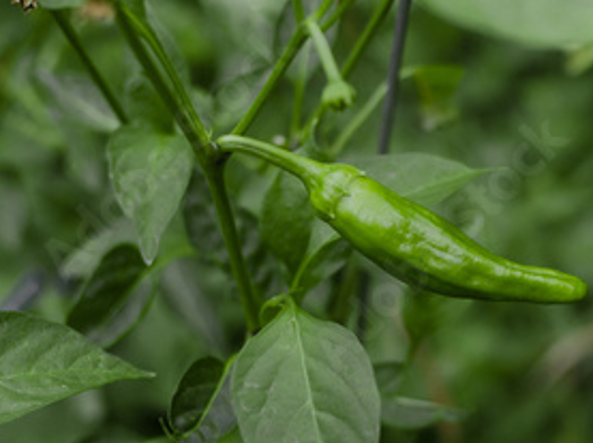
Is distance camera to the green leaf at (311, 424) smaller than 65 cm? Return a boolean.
true

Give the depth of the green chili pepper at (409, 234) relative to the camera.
34.1 cm

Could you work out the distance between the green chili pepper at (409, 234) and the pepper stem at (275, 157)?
4.0 cm

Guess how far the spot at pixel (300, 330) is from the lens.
35.5 cm

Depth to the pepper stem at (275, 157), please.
34.6 cm

